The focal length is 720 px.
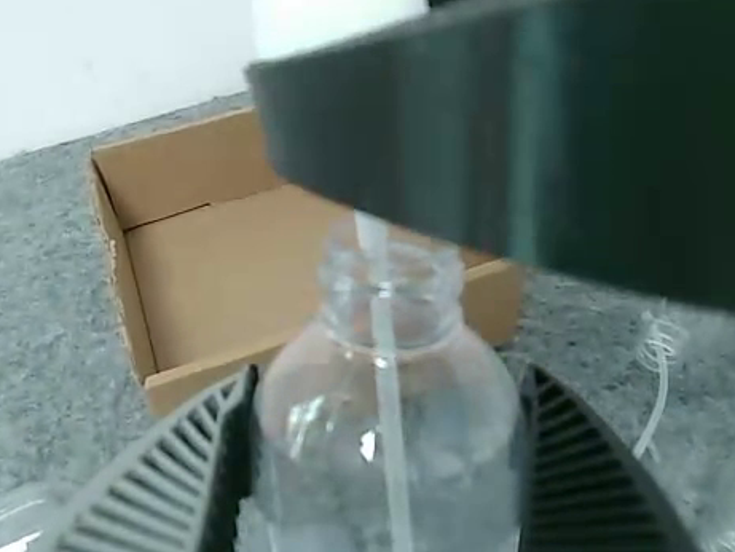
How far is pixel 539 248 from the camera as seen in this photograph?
61 mm

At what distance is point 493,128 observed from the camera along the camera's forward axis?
0.06 metres

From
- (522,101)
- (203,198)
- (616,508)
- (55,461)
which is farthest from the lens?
(203,198)

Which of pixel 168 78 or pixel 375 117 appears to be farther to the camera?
pixel 168 78

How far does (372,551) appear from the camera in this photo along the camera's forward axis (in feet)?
0.36

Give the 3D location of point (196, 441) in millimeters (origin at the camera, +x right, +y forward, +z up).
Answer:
(-25, 103, -24)

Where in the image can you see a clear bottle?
[321,436]

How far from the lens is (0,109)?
52.5cm

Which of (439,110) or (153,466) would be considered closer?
(439,110)

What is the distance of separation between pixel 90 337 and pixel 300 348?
337 millimetres

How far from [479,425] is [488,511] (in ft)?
0.04

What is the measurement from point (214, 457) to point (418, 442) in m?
0.03

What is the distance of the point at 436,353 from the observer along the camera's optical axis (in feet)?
0.35

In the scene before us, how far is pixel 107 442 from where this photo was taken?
366 millimetres

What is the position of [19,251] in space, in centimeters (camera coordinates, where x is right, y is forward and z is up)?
(-22.4, 46.0, 1.6)

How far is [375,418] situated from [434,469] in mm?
11

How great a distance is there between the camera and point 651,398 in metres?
0.36

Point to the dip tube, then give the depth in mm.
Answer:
[386, 356], 106 mm

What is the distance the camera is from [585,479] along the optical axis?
3.76 inches
